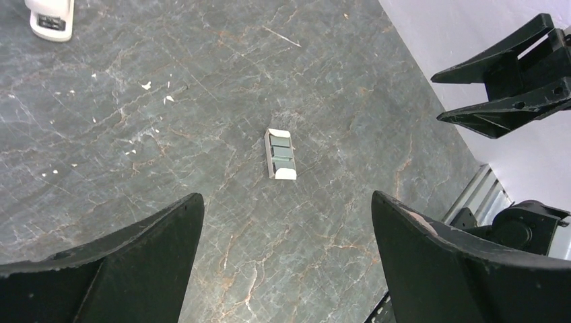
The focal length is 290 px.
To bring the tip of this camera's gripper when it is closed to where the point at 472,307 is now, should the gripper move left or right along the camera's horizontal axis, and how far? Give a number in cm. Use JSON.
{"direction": "right", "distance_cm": 4.4}

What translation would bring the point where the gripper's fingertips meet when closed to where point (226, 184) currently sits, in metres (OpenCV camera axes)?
(-0.066, 0.005, 0.163)

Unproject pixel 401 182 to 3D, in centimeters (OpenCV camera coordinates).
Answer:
(18.5, 3.3, 48.2)

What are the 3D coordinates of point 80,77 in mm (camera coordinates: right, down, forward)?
(-197, -80, 270)

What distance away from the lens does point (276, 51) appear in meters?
0.429

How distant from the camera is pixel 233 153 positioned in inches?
13.00

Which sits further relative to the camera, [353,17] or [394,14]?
[394,14]

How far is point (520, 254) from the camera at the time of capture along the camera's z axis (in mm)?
72

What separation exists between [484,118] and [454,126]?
362mm

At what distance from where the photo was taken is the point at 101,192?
24.7cm

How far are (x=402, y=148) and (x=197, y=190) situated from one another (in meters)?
0.372

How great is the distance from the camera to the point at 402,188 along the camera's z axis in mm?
476

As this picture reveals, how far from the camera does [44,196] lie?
0.226m

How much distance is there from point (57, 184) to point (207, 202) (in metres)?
0.123

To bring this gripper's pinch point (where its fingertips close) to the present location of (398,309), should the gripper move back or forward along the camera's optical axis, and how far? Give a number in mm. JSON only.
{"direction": "back", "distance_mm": 37}

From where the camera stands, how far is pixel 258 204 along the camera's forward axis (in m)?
0.324

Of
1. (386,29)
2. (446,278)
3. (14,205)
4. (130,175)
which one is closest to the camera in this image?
(446,278)

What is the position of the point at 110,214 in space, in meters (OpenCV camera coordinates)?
(-0.152, 0.044, 0.245)

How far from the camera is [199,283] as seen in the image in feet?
0.863

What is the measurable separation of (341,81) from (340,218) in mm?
238

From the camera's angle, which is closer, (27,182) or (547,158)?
(27,182)

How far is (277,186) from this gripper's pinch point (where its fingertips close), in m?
0.197

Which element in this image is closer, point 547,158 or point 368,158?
point 368,158

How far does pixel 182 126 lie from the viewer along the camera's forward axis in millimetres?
308

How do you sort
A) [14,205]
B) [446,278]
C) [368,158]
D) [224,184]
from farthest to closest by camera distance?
[368,158], [224,184], [14,205], [446,278]

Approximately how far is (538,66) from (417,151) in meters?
0.242

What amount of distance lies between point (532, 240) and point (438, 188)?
17.5 cm
